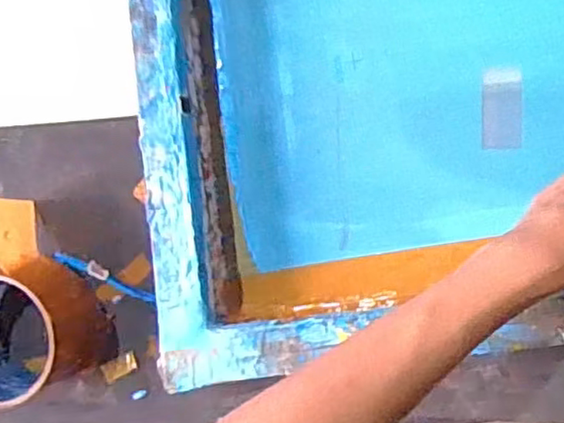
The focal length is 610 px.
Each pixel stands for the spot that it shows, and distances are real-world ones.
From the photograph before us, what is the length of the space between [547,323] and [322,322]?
12.5cm

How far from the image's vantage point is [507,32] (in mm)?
351

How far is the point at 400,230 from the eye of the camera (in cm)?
37.9

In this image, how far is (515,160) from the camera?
13.95 inches

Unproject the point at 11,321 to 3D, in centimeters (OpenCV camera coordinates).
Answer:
(-18.7, 7.5, 48.3)

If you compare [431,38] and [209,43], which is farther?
[209,43]

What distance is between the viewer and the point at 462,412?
38.0cm

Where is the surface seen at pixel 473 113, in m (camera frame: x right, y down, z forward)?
(0.119, -0.061, 0.361)

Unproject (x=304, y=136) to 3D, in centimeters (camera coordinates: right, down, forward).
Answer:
(1.6, -4.9, 39.5)

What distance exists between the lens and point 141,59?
1.282ft

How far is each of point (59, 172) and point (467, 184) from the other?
28.5 cm

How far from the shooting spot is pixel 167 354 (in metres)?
0.390

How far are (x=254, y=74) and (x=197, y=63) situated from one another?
0.037 metres

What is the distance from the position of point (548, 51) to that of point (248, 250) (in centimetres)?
22.8

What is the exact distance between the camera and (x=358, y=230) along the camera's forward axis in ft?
1.266

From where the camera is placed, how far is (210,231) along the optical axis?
0.401 meters

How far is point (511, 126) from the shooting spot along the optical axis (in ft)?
1.161

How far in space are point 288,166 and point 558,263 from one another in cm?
19.4

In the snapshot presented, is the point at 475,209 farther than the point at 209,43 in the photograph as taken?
No

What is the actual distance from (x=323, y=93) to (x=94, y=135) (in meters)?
0.170
